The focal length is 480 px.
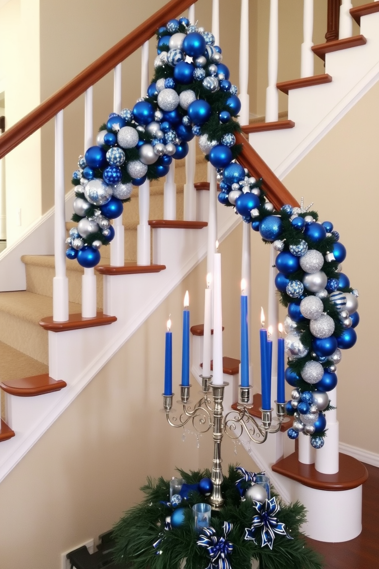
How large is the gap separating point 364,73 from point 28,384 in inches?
64.6

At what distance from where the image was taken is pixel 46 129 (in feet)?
8.95

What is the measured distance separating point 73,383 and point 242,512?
0.74 m

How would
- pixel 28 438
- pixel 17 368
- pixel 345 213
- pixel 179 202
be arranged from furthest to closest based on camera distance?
pixel 345 213, pixel 179 202, pixel 17 368, pixel 28 438

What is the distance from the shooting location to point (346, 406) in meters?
2.69

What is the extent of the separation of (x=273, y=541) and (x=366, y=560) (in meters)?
0.65

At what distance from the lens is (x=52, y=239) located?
2.82m

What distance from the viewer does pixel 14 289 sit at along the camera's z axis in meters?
2.69

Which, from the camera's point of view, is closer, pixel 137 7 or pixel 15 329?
pixel 15 329

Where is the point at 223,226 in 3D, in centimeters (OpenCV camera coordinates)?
(14, -23, 193)

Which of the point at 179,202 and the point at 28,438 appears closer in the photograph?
the point at 28,438

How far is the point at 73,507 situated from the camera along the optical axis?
1651mm

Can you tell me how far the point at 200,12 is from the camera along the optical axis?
348cm

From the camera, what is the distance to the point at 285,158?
1901 mm

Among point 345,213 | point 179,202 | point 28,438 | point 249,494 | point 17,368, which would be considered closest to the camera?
point 249,494

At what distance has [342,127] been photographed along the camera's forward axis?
2.60 meters

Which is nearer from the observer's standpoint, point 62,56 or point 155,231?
point 155,231

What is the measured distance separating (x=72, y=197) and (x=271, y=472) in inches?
76.4

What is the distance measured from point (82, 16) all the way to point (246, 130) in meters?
1.57

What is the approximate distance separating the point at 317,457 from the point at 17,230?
2193 millimetres

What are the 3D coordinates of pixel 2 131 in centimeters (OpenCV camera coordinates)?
(-151, -123, 386)

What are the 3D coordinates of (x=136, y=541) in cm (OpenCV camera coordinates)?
(-13, 61, 113)

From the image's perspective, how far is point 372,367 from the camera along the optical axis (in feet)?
8.43
